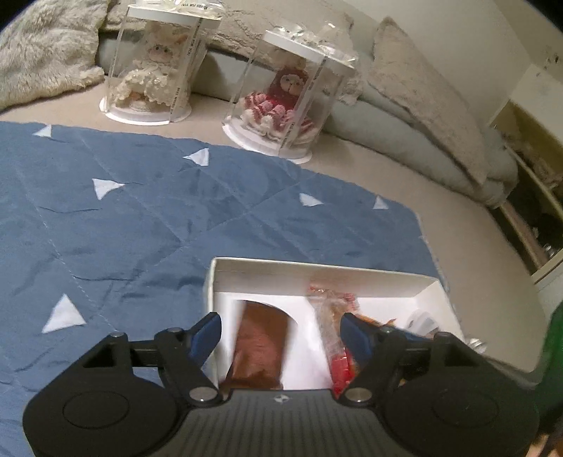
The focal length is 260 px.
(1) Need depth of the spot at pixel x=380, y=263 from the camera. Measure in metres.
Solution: The spot at pixel x=380, y=263 sits about 0.370 metres away.
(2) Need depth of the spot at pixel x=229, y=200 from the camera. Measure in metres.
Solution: The spot at pixel x=229, y=200 sits about 0.314 metres away.
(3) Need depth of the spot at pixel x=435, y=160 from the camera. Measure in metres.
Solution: The spot at pixel x=435, y=160 sits about 0.797 metres away.
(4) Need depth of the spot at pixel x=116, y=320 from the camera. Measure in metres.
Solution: The spot at pixel x=116, y=320 sits about 0.187 metres away.
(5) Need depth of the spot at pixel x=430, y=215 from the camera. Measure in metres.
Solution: The spot at pixel x=430, y=215 sits about 0.631 metres away.
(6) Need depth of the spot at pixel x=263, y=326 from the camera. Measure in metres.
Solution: The spot at pixel x=263, y=326 sits about 0.234 metres away.
